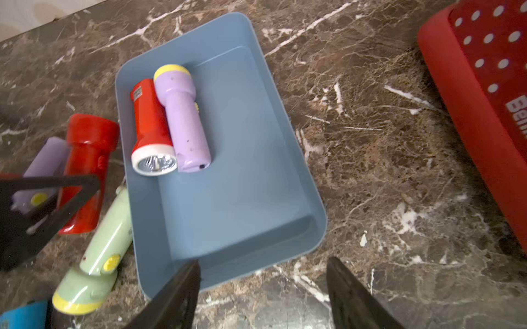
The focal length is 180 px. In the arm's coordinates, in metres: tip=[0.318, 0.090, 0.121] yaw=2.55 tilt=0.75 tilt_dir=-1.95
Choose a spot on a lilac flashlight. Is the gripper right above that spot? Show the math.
Lilac flashlight: pixel (173, 79)
Spot straight below the gripper: (282, 241)
Offset right in the picture ≈ -0.121 m
Offset up in the picture ≈ 0.168 m
Picture right, in the arm's axes = (cos(yaw), sin(yaw)) = (cos(2.55), sin(2.55)) = (-0.830, 0.558)
Picture up, in the arm's axes = (-sin(yaw), cos(yaw)) = (-0.558, -0.830)
Move = offset right * picture right + offset up * picture up = -0.121 * (-0.830, 0.558) + 0.168 * (-0.558, -0.830) = (0.007, -0.207) m
Target = tip + move = (0.318, 0.090) + (0.007, -0.207) = (0.325, -0.117) m
Distance to move = sqrt(0.007^2 + (-0.207)^2) = 0.207 m
Lined up (within 0.02 m)? 0.207 >= 0.02, so no
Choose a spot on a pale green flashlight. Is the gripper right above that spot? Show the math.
Pale green flashlight: pixel (83, 290)
Spot straight below the gripper: (282, 241)
Offset right in the picture ≈ -0.196 m
Offset up in the picture ≈ -0.045 m
Picture right, in the arm's axes = (cos(yaw), sin(yaw)) = (cos(2.55), sin(2.55)) = (-0.830, 0.558)
Picture up, in the arm's axes = (-sin(yaw), cos(yaw)) = (-0.558, -0.830)
Move = offset right * picture right + offset up * picture up = -0.196 * (-0.830, 0.558) + (-0.045) * (-0.558, -0.830) = (0.188, -0.072) m
Target = tip + move = (0.318, 0.090) + (0.188, -0.072) = (0.506, 0.018) m
Distance to move = sqrt(0.188^2 + (-0.072)^2) = 0.201 m
Lined up (within 0.02 m)? 0.201 >= 0.02, so no
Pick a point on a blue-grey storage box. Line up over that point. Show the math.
Blue-grey storage box: pixel (238, 215)
Spot straight below the gripper: (282, 241)
Offset right in the picture ≈ -0.050 m
Offset up in the picture ≈ 0.026 m
Picture right, in the arm's axes = (cos(yaw), sin(yaw)) = (cos(2.55), sin(2.55)) = (-0.830, 0.558)
Picture up, in the arm's axes = (-sin(yaw), cos(yaw)) = (-0.558, -0.830)
Move = offset right * picture right + offset up * picture up = -0.050 * (-0.830, 0.558) + 0.026 * (-0.558, -0.830) = (0.027, -0.049) m
Target = tip + move = (0.318, 0.090) + (0.027, -0.049) = (0.345, 0.041) m
Distance to move = sqrt(0.027^2 + (-0.049)^2) = 0.056 m
Lined up to begin with (within 0.02 m)? 0.056 >= 0.02, so no
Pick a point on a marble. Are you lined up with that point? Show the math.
Marble: pixel (420, 234)
Spot straight below the gripper: (282, 241)
Offset right in the picture ≈ 0.134 m
Offset up in the picture ≈ 0.010 m
Picture right, in the arm's axes = (cos(yaw), sin(yaw)) = (cos(2.55), sin(2.55)) = (-0.830, 0.558)
Picture up, in the arm's axes = (-sin(yaw), cos(yaw)) = (-0.558, -0.830)
Move = offset right * picture right + offset up * picture up = 0.134 * (-0.830, 0.558) + 0.010 * (-0.558, -0.830) = (-0.117, 0.066) m
Target = tip + move = (0.318, 0.090) + (-0.117, 0.066) = (0.201, 0.156) m
Distance to move = sqrt((-0.117)^2 + 0.066^2) = 0.134 m
Lined up (within 0.02 m)? 0.134 >= 0.02, so no
